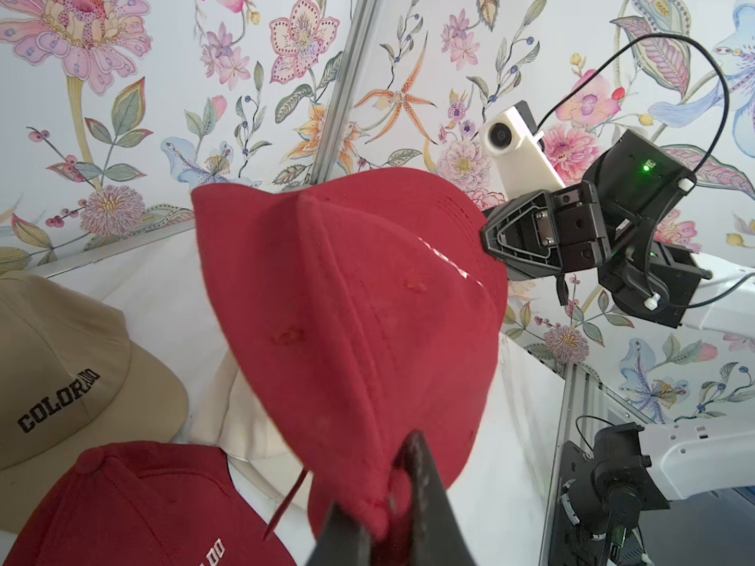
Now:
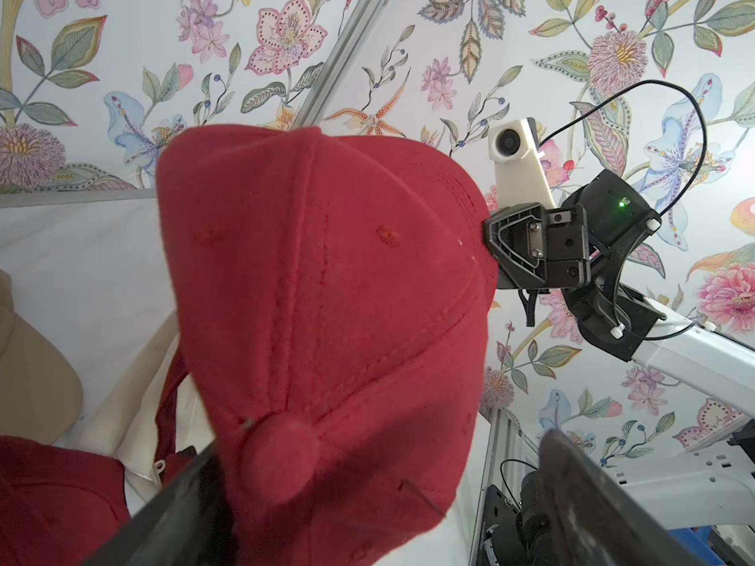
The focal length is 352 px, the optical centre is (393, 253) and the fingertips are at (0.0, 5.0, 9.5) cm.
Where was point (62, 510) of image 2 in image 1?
[179, 492]
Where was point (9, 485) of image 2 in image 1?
[138, 478]
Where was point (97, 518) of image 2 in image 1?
[207, 495]
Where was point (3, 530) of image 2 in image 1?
[139, 511]
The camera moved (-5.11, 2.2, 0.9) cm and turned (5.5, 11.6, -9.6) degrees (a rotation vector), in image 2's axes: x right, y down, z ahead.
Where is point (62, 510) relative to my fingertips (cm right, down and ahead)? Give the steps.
Same point in image 1: (179, 492)
Lens distortion: small, but non-square pixels can throw off triangulation
Depth by eye ≈ 19.7 cm
Right of the camera ≈ -18.6 cm
Down from the camera ≈ 13.5 cm
From the fingertips = (right, down, depth) − fingertips = (-18.6, 13.5, 19.7) − (0.0, 5.0, 9.5) = (-18.6, 8.5, 10.2) cm
Would the fingertips close on that exact spot? no
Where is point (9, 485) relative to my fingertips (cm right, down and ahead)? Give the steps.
Same point in image 1: (138, 478)
Lens distortion: small
Corrected for the turn = (138, 478) rotated by (-5.5, -11.6, 9.6) degrees = (-70, 519)
Disparity in x = -70 − 9 = -79 px
Pixels from centre = -70 − 393 = -463 px
Depth = (focal length × move right − pixels from centre × move ahead) ÷ disparity = (352 × (-5.11) − (-463) × 0.9) ÷ (-79) = (-1798.72 − (-416.7)) ÷ (-79) = -1382.02 ÷ (-79) = 17.5 cm
Right of the camera ≈ -19.2 cm
Down from the camera ≈ 10.9 cm
From the fingertips = (right, down, depth) − fingertips = (-19.2, 10.9, 17.5) − (0.0, 5.0, 9.5) = (-19.2, 5.9, 8.0) cm
Would the fingertips close on that exact spot? no
